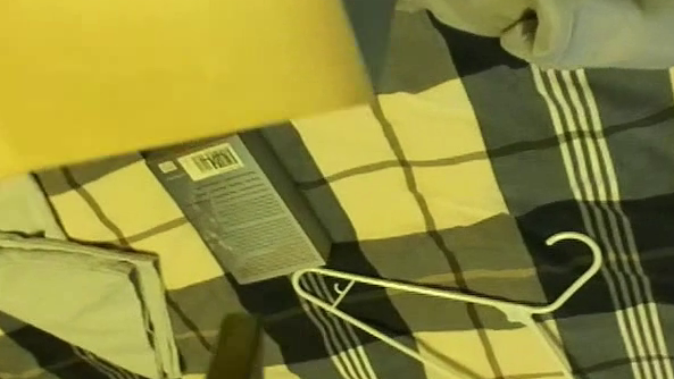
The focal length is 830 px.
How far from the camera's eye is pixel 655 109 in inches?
26.31

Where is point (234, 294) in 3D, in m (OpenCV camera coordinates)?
(-0.112, 0.115, 0.903)

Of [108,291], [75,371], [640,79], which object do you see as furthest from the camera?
[75,371]

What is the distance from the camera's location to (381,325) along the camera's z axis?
0.903 m

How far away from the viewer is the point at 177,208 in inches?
32.46

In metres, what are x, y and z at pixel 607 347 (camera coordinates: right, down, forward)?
(0.280, 0.165, 0.858)

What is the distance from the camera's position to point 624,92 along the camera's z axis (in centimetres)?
66.4

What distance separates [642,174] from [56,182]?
0.550 metres

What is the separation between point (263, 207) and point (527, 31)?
336mm

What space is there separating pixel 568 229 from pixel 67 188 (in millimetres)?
488

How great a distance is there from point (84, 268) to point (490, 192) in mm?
435

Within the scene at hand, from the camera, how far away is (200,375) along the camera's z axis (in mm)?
1017

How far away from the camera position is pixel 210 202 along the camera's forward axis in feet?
2.633

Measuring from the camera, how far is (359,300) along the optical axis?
883 mm

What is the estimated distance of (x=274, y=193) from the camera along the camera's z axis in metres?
0.778

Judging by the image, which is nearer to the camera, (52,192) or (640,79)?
(640,79)

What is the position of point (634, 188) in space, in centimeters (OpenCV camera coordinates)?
(25.5, 0.0, 72.3)

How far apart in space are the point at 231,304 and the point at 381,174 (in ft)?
0.849

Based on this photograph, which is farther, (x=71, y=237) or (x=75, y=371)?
(x=75, y=371)

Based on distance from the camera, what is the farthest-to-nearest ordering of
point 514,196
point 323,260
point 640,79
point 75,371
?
point 75,371 → point 323,260 → point 514,196 → point 640,79

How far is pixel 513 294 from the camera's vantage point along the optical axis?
2.730ft

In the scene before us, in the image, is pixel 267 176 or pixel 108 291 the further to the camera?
pixel 108 291

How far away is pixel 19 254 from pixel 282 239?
29.1cm
